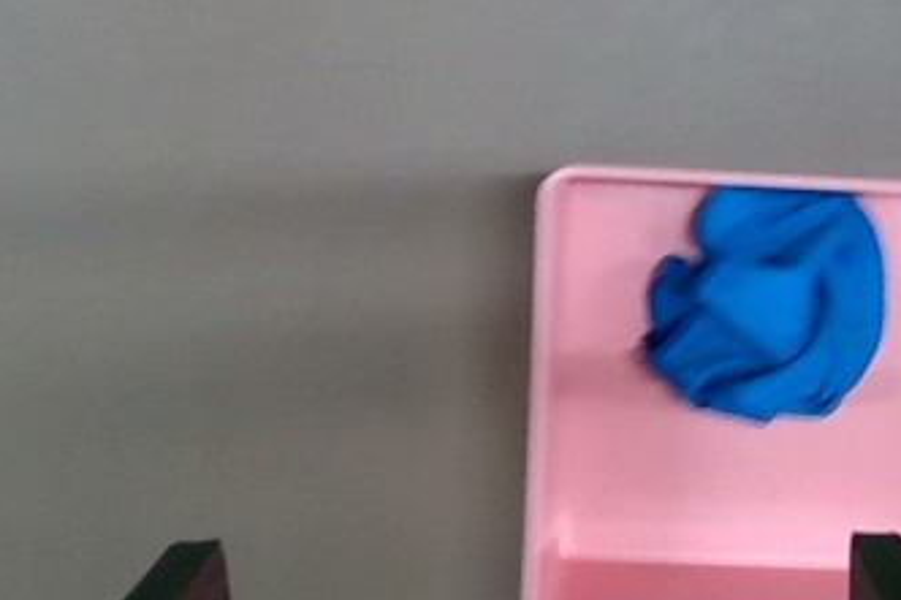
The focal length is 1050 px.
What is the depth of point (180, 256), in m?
0.584
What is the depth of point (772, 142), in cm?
58.1
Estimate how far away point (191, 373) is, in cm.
59.0
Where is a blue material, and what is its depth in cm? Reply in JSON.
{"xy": [769, 329], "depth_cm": 54.7}
